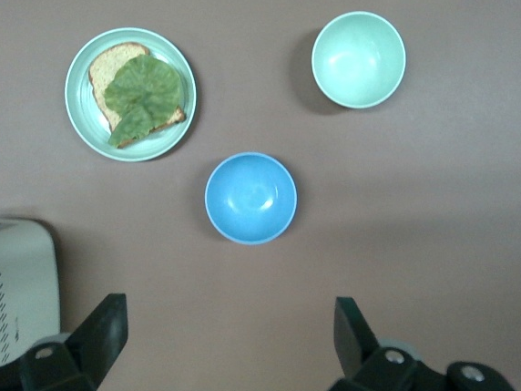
Q1. Suppose a check flags an error unless the lettuce sits left of the gripper from the camera's view. Would the check pass?
A1. yes

Q2. The lettuce should sit in the middle of the final image. Trimming is not allowed, only adding canvas: which side, left or right?
A2. left

